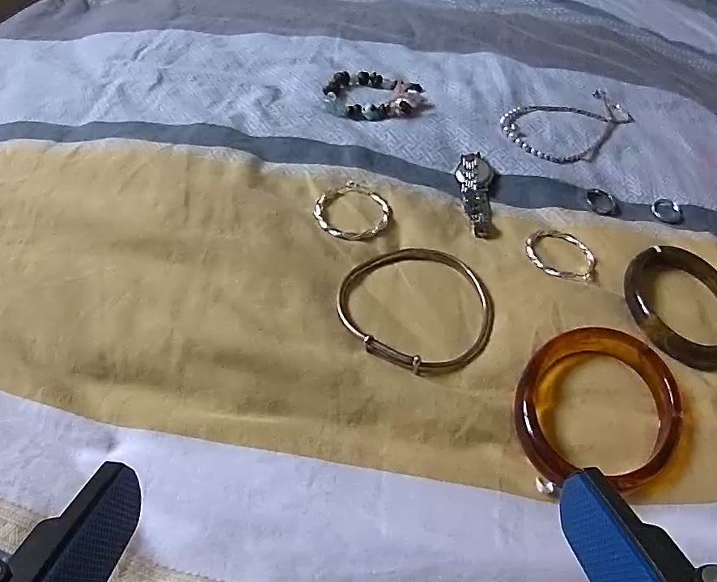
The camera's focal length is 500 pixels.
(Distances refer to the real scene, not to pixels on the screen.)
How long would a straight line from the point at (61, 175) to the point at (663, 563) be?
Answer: 13.2 inches
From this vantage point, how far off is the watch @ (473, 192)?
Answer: 11.0 inches
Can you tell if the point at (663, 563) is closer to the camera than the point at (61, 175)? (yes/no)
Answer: yes
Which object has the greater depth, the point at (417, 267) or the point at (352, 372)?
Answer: the point at (417, 267)
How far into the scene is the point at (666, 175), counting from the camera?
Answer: 11.7 inches
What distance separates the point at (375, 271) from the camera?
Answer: 9.4 inches
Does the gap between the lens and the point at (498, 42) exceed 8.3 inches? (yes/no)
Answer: yes
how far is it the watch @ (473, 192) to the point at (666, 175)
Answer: 6.0 inches
